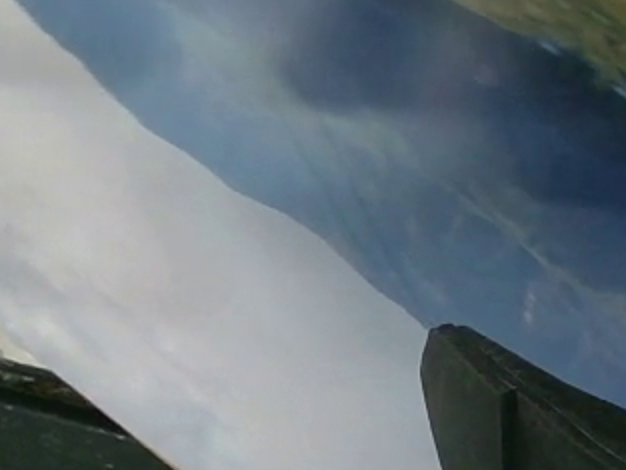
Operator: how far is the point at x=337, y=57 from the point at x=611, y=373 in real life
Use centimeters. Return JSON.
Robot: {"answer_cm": 10.3}
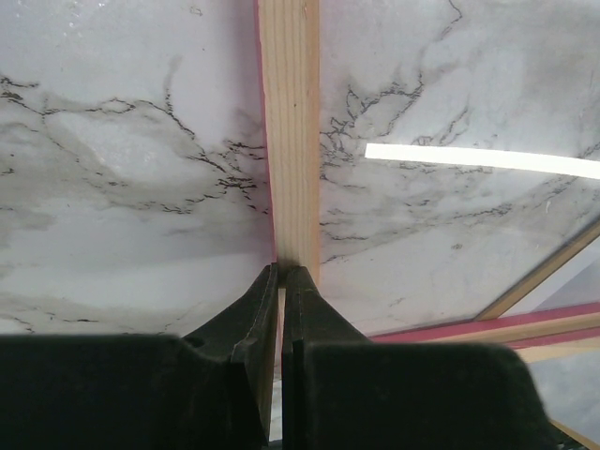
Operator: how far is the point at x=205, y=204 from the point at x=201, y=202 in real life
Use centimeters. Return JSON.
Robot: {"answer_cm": 0.2}
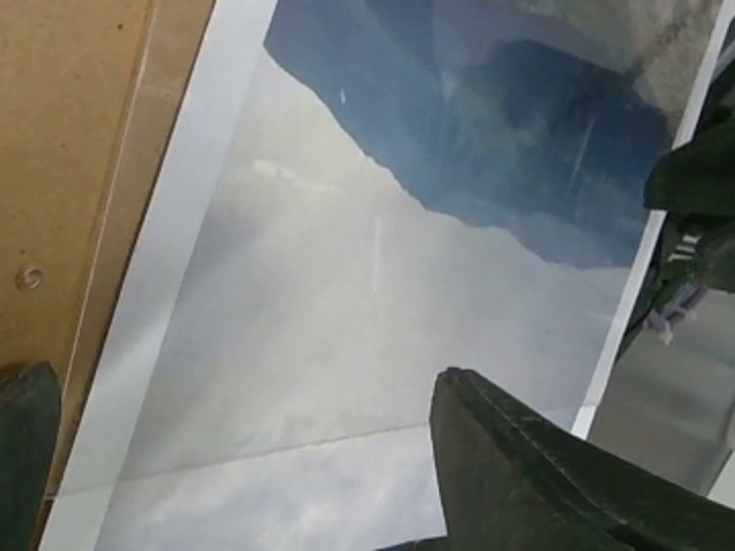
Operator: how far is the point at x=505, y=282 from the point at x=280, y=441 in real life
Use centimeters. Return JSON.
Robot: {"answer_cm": 11.8}
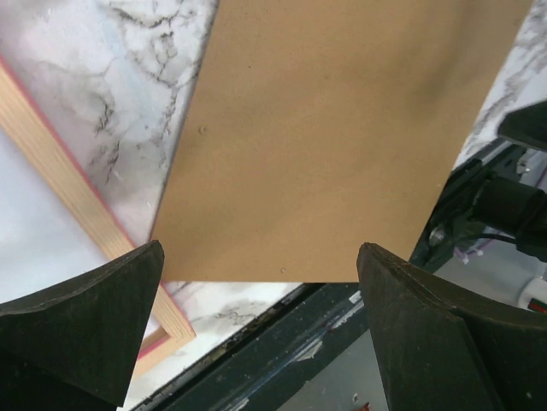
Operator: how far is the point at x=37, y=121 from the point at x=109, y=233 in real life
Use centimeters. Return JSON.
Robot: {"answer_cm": 6.4}
